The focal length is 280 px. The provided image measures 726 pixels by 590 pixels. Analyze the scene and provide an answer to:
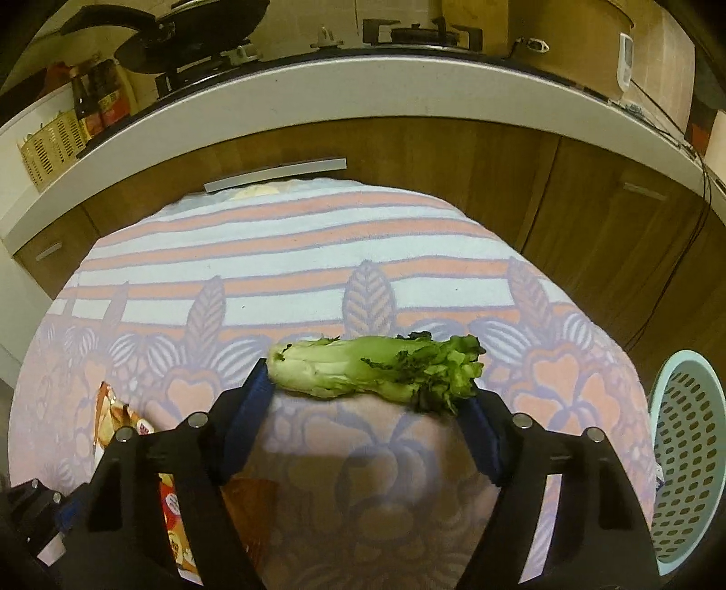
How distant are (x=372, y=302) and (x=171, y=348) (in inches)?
4.87

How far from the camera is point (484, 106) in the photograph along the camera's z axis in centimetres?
17.7

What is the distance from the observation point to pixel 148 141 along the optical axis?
0.564 ft

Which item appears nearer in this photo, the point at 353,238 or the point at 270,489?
the point at 270,489

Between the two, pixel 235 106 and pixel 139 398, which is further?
pixel 235 106

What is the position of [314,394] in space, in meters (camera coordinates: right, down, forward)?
(-0.020, 0.041, 0.111)

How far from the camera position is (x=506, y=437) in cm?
6.8

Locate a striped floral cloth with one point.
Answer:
[295,253]

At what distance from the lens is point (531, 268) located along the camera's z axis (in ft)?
0.52

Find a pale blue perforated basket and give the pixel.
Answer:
(689, 454)

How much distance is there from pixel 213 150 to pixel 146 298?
14.5 cm

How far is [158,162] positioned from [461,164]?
29.6 cm

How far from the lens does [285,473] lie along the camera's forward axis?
100 mm

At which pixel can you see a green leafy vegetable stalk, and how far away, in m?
(372, 368), 0.103 m

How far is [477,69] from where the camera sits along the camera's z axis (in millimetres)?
150

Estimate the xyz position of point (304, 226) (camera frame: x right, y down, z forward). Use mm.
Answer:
(-40, -48, 186)

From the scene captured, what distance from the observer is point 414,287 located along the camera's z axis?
15.0 centimetres

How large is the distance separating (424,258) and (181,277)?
16.7 cm

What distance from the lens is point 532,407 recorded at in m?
0.11

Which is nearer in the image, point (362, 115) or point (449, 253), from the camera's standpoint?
point (449, 253)
